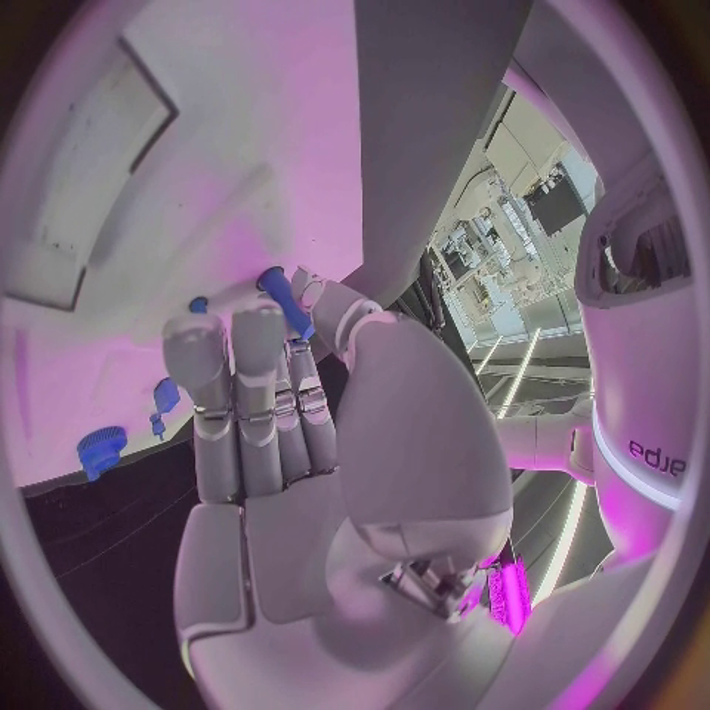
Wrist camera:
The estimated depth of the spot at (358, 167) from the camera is 4.1 in.
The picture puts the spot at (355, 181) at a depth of 4.5 in.
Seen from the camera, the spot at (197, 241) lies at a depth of 2.8 in.
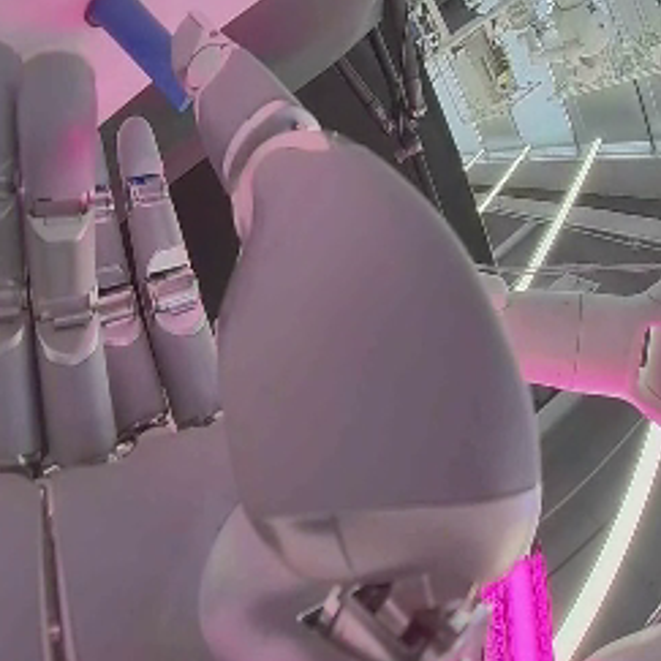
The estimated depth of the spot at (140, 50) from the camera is 3.7 in.
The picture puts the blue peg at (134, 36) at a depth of 3.6 in.
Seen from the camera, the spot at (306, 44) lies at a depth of 14.0 in.
